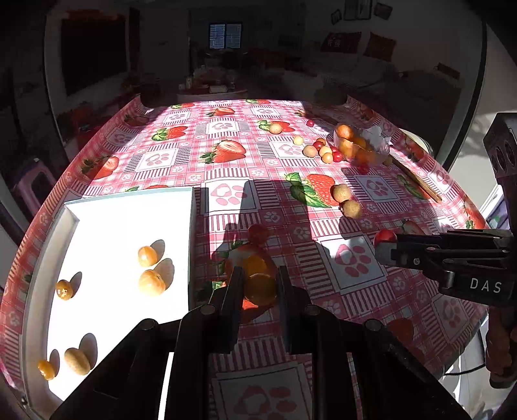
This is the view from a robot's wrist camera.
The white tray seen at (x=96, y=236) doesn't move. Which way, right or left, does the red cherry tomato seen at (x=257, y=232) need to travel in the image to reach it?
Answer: left
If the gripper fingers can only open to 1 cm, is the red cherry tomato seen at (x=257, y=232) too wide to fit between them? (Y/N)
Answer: Y
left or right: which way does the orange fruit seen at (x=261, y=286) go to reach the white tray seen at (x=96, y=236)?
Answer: left
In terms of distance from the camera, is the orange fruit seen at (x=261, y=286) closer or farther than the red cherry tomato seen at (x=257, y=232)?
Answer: closer
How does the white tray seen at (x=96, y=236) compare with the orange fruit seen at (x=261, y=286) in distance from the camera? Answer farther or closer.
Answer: farther
